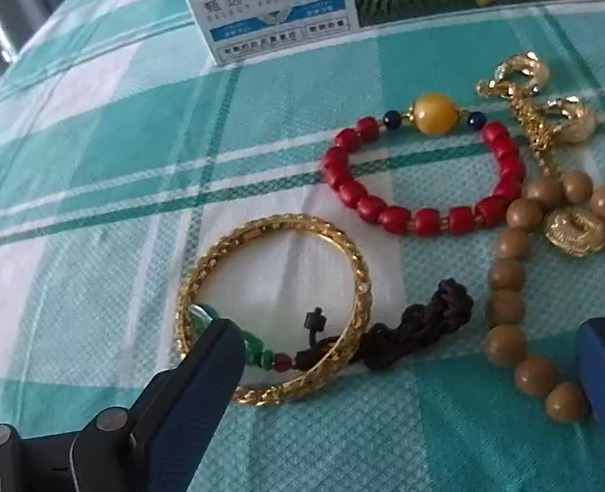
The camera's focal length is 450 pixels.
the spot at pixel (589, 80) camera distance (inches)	6
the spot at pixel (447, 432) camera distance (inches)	4
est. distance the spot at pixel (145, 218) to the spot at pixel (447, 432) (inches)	6
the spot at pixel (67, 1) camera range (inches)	19
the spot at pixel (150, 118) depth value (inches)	9
